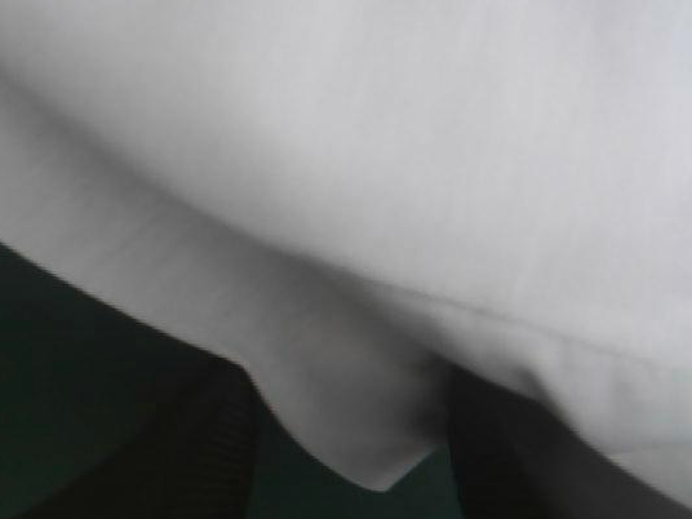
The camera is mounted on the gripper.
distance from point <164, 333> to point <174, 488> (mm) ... 45
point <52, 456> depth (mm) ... 125
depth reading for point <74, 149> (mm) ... 105
